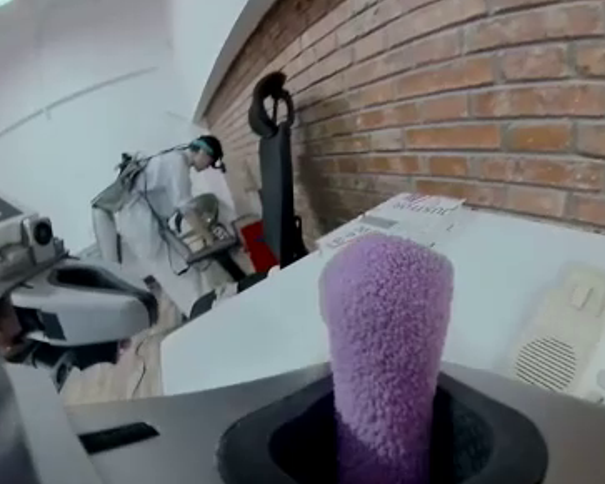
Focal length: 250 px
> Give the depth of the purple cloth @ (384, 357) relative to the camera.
~2.5 in
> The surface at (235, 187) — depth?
~98.2 in
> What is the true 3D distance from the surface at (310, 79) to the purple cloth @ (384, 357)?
~35.3 in
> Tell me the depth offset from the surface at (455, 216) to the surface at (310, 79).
~13.9 in
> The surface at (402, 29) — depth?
~15.7 in
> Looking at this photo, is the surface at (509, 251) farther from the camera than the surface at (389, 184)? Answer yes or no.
No
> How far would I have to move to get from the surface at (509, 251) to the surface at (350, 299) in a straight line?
~14.2 in
